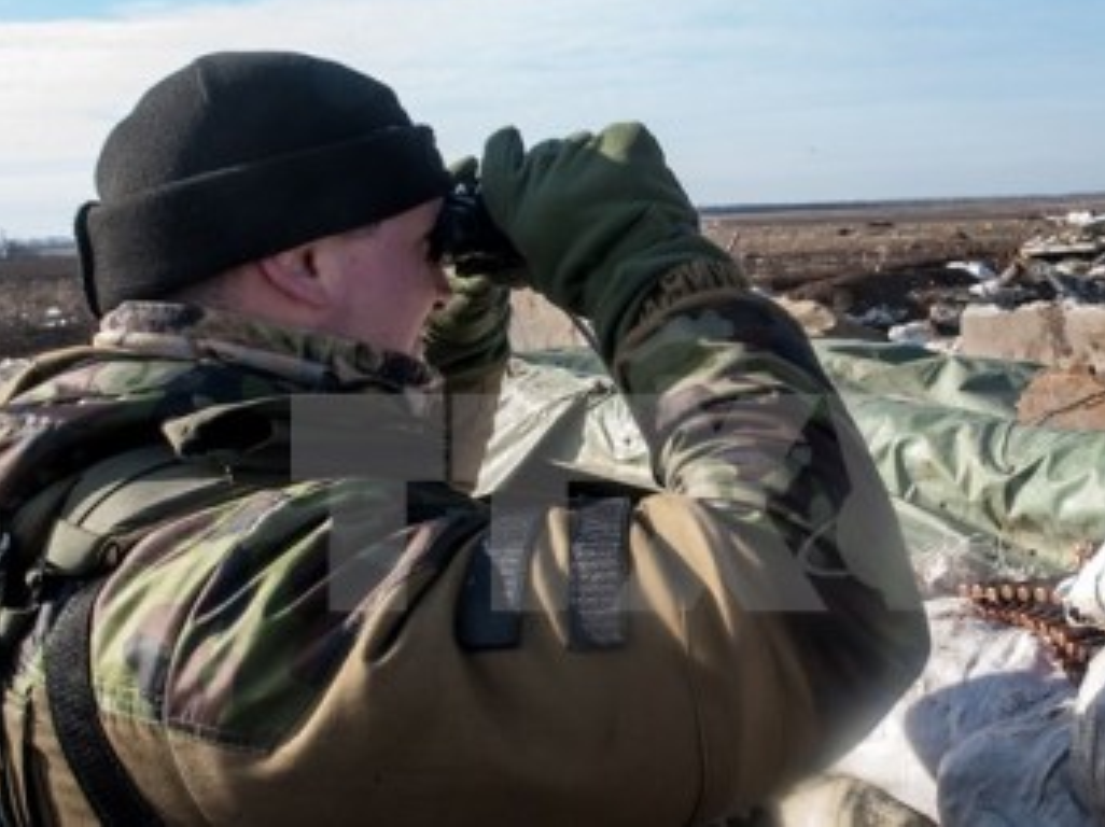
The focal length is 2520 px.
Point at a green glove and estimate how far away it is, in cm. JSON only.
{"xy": [599, 224], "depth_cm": 167.9}
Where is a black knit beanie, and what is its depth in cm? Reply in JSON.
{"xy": [247, 169], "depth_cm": 168.5}
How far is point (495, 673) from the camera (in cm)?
143.9
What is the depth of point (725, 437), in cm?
157.9
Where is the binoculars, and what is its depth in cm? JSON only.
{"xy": [473, 237], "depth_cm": 177.5}
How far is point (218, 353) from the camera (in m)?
1.649
